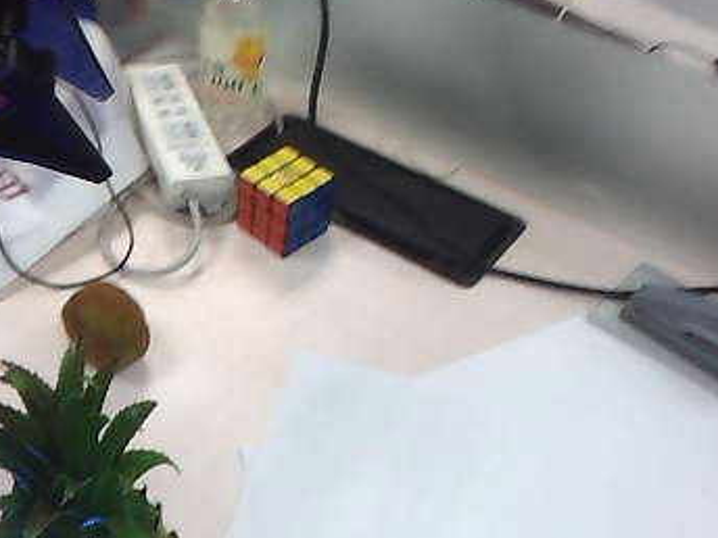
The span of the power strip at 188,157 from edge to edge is 6.1 cm.
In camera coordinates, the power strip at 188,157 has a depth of 81.5 cm.
